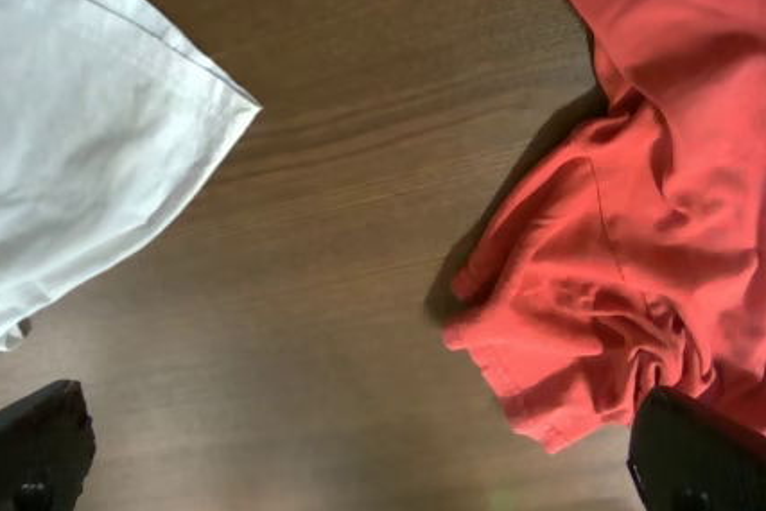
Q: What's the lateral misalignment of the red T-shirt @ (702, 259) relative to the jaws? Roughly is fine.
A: Close to 18 centimetres right.
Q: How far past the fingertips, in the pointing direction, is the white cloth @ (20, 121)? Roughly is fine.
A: 24 centimetres along the approach axis.
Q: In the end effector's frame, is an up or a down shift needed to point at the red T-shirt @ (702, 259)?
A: It's down.
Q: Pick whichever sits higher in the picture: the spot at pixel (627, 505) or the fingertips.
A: In the picture, the fingertips appear higher than the spot at pixel (627, 505).
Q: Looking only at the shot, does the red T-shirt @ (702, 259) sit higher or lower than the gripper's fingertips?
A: In the shot, the red T-shirt @ (702, 259) appears higher than the gripper's fingertips.
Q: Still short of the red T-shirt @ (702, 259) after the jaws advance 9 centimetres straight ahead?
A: Yes
